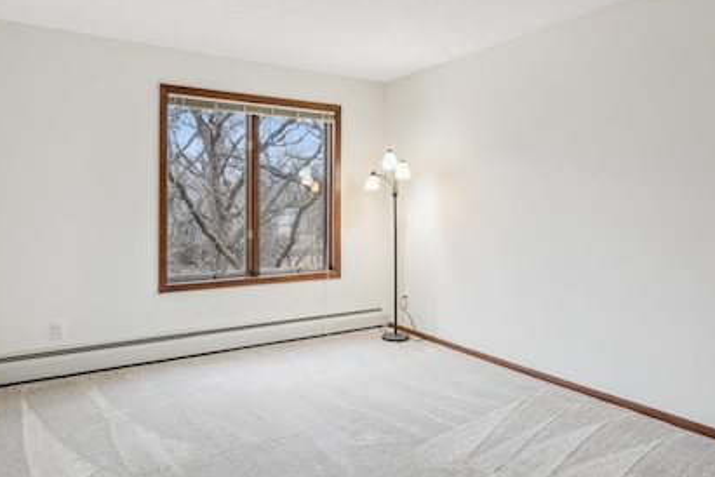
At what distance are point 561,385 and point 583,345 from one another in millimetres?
335

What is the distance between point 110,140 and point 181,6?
4.10 ft

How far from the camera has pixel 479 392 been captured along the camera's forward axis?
11.9 feet

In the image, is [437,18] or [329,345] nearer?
[437,18]

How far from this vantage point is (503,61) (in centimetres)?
403

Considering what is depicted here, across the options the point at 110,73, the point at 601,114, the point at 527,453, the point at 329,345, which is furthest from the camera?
the point at 329,345

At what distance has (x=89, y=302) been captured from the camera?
405 centimetres

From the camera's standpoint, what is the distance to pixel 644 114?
10.3 feet

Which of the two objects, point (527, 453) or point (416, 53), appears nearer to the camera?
point (527, 453)

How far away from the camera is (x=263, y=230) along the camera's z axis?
16.0ft

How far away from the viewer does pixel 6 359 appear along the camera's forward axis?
12.3ft

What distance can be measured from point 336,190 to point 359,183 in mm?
260

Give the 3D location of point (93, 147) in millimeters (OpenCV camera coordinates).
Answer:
(-1945, -679, 3983)

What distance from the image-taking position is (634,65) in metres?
3.17

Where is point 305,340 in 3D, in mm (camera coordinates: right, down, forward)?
(-463, 905, 4900)

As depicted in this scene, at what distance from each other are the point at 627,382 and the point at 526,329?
0.80 meters

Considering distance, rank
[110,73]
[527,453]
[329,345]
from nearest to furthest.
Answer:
[527,453], [110,73], [329,345]

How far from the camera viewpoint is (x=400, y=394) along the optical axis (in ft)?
11.8

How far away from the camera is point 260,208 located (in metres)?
4.81

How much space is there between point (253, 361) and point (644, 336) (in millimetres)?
2779

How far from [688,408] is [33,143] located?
447cm

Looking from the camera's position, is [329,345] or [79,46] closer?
[79,46]

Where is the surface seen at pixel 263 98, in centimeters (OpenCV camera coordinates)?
(-82, -123, 467)
